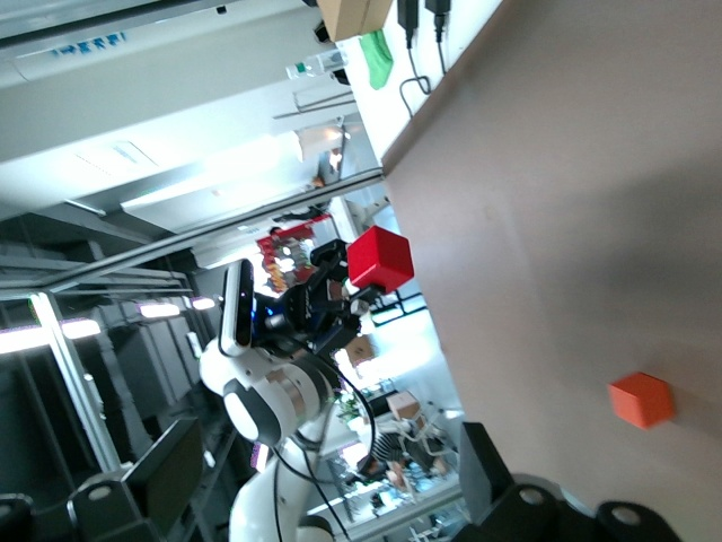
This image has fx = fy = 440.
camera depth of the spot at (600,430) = 0.75 meters
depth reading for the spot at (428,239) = 1.31 meters
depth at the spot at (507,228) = 0.82 meters
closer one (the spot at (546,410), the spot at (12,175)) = the spot at (546,410)
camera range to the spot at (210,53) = 2.58 meters
